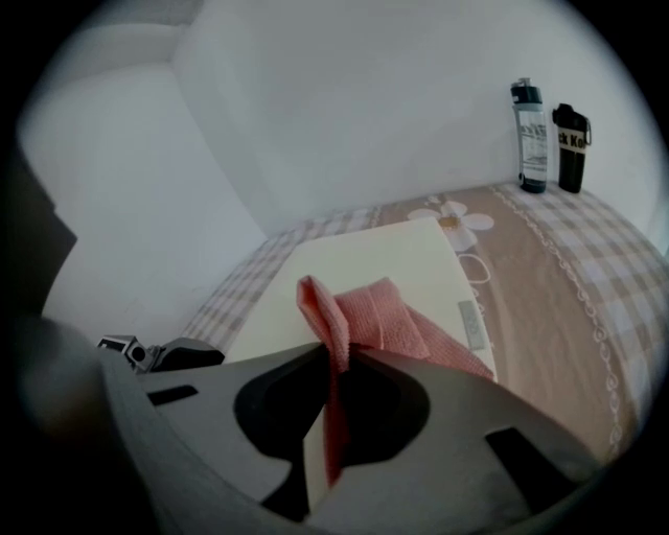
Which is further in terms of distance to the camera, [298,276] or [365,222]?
[365,222]

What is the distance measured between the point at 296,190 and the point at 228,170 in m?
0.348

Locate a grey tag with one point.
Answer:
(473,324)

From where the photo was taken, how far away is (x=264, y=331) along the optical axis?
6.52 inches

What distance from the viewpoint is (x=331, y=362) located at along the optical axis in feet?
0.313

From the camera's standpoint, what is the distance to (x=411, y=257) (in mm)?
164

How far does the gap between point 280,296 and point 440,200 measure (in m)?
0.416

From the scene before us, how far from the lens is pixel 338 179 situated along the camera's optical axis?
449mm

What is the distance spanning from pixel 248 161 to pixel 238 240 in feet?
1.073

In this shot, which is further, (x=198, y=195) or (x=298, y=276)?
(x=198, y=195)

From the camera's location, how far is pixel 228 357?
14.8 cm

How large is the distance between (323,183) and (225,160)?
17.91 inches

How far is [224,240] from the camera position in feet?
1.853

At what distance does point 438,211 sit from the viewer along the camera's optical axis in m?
0.302

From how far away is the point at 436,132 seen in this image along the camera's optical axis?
0.280m

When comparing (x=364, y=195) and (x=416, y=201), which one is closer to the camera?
(x=416, y=201)

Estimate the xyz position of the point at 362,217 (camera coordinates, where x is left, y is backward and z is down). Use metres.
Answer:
(-0.073, -0.426, -0.132)

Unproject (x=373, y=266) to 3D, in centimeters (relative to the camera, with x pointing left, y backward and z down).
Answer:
(-4.3, -17.8, 0.2)
